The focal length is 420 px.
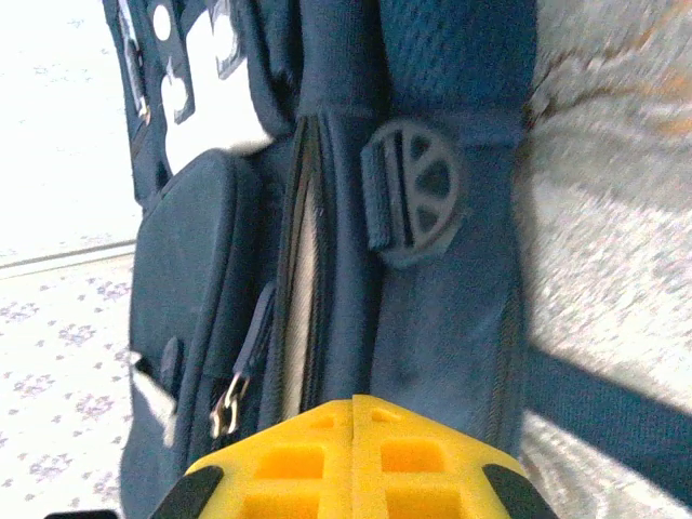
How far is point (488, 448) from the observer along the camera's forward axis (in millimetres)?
69

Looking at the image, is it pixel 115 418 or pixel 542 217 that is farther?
pixel 115 418

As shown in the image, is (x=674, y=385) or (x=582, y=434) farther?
(x=582, y=434)

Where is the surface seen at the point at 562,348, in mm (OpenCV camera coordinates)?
(66, 28, 129)

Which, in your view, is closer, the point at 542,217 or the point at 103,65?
the point at 542,217

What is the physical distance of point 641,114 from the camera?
0.322 feet

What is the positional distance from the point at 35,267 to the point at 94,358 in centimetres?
16.9

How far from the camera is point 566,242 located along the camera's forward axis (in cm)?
12.0

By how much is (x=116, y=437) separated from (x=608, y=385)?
0.69m

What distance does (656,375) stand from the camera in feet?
0.35

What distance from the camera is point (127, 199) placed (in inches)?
24.44

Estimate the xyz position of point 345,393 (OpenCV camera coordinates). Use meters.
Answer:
(-0.001, 0.032, 0.102)

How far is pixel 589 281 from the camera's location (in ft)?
0.39

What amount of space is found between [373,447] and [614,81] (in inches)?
3.96

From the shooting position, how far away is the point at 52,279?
66.6 centimetres

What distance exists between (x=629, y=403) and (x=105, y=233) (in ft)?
2.44

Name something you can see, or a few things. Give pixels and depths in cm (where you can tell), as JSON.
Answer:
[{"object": "round strap buckle", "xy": [416, 195]}, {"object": "dark strap", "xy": [606, 411], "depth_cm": 12.1}]

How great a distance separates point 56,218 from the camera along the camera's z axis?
59.6 cm
